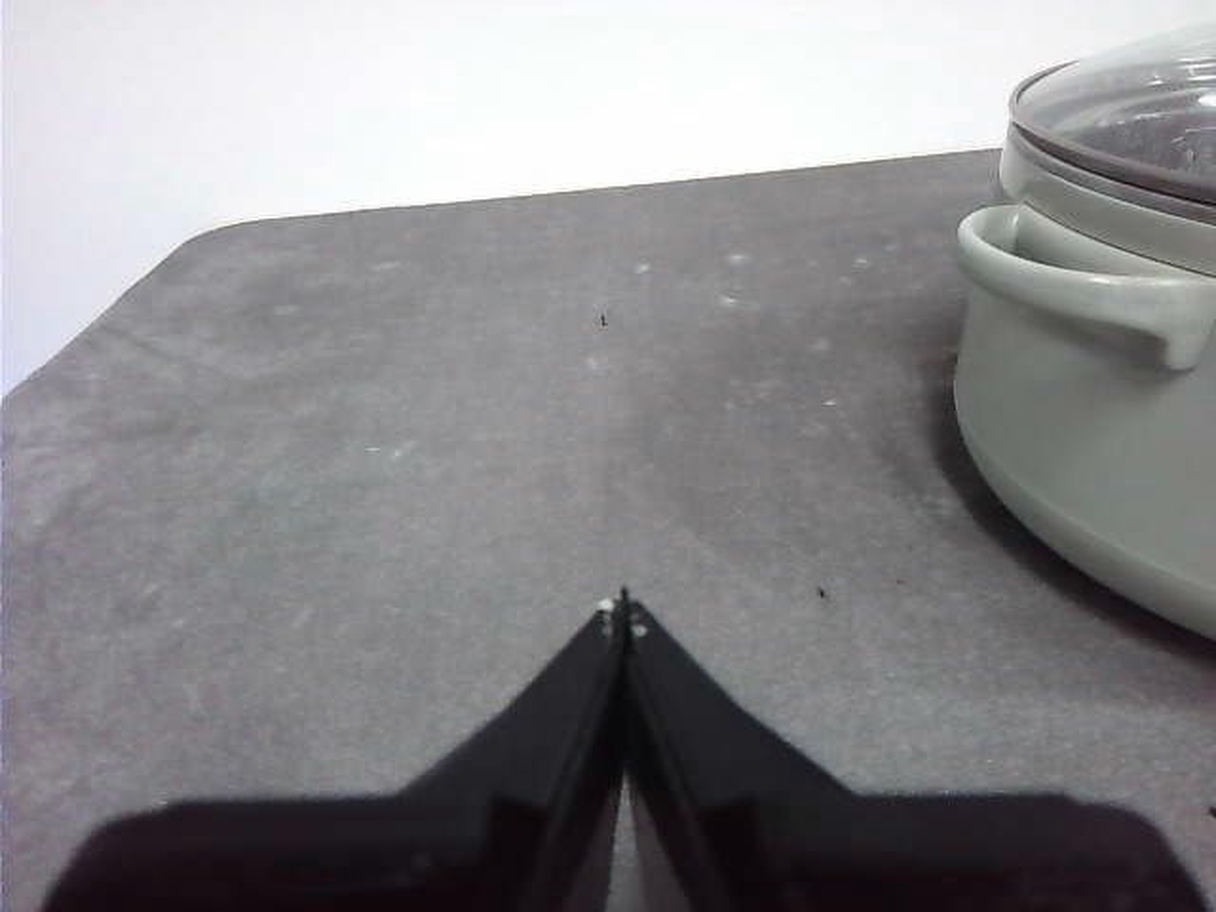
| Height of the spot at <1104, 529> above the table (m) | 0.04 |
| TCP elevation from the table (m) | 0.12 |
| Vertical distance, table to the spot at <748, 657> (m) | 0.00 |
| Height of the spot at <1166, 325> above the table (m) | 0.11 |
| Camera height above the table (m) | 0.21 |
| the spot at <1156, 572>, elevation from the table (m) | 0.04 |
